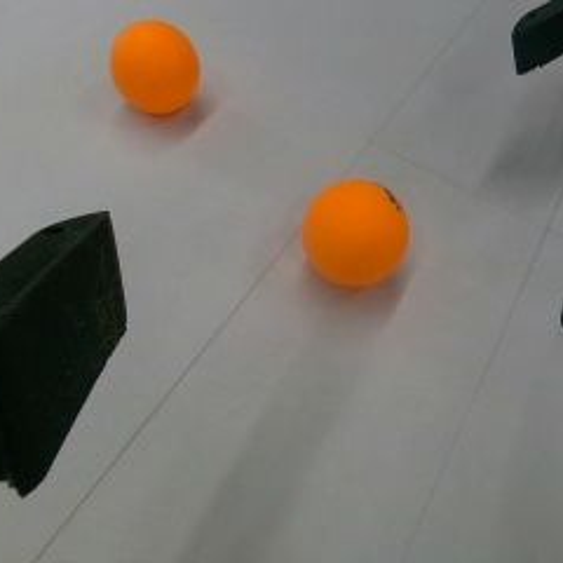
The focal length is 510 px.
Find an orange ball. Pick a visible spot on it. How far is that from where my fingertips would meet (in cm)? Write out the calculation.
Where the fingertips would meet: at (333, 259), depth ≈ 10.8 cm
Orange ball: at (355, 228), depth ≈ 17.6 cm
Forward = object depth − fingertip depth = 17.6 − 10.8 = 6.8 cm
Right of the fingertips ≈ 1.0 cm
Down from the fingertips ≈ -1.4 cm
Total distance = √(forward² + right² + down²) = √(6.8² + 1.0² + (-1.4)²) = 7.0 cm
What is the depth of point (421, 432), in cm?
17.6
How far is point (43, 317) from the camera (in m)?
0.073
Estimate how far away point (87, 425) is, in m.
0.167
